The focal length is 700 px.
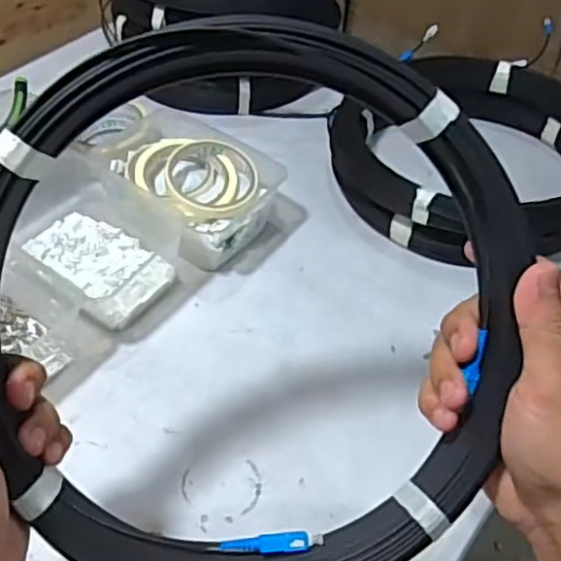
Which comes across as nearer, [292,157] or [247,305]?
[247,305]

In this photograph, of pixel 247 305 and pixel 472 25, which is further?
pixel 472 25

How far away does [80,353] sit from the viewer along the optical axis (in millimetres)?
594

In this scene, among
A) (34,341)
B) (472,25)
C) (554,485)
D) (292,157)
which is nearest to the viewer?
(554,485)

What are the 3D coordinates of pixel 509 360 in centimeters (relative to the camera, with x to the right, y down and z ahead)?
(10.8, 3.8, 33.7)

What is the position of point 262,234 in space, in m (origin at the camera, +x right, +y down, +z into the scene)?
(-0.019, -0.046, 0.705)

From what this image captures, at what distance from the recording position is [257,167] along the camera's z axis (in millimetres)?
674

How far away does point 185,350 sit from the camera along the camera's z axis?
1.982 ft

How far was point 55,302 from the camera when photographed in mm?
632

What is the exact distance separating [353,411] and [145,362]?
182mm

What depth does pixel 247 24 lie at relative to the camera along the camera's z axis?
304 millimetres

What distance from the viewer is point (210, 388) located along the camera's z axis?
1.888 ft

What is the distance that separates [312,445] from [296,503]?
0.049 m

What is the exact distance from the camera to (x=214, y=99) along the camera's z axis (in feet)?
2.713

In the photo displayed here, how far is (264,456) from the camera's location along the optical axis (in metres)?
0.535

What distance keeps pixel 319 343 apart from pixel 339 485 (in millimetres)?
134

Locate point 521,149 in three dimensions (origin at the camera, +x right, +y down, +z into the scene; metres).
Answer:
(0.277, -0.150, 0.825)

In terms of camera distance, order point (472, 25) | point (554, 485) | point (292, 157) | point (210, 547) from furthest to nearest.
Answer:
1. point (472, 25)
2. point (292, 157)
3. point (210, 547)
4. point (554, 485)

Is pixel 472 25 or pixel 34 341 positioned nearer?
pixel 34 341

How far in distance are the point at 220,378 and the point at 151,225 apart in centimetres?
16.9

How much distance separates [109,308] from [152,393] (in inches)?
3.38

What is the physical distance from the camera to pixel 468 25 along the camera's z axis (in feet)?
4.789

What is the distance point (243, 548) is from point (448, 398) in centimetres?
13.1
